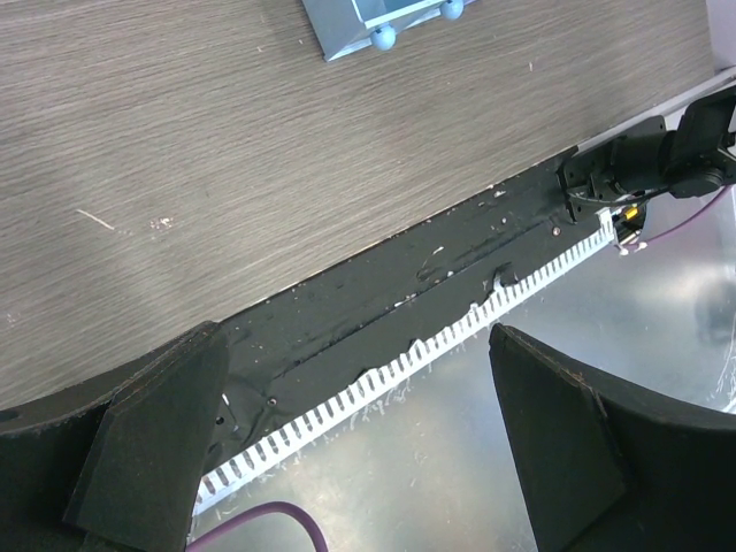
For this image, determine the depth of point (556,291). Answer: 51.2 centimeters.
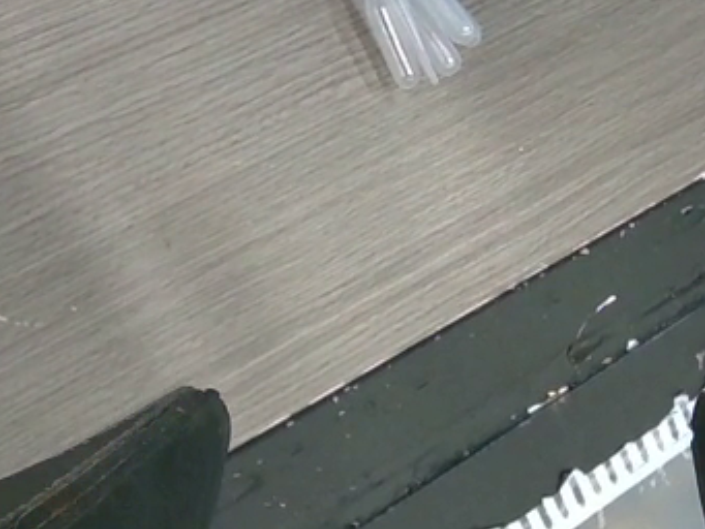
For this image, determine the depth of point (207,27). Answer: 34.7 centimeters.
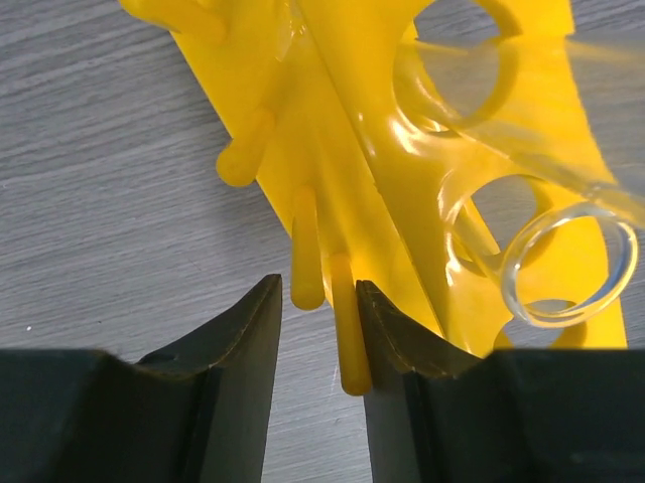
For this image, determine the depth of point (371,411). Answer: 10.6 centimeters.
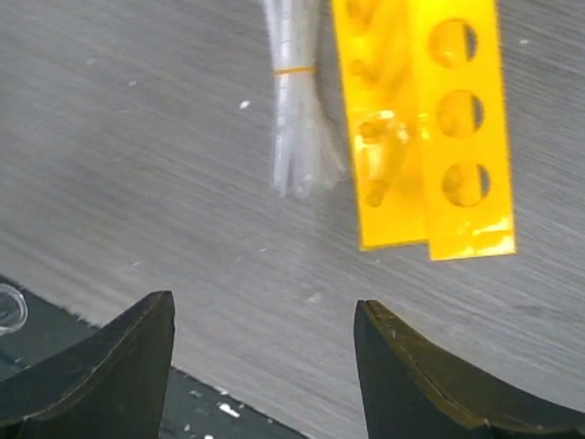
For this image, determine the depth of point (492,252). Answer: 25.4 centimeters.
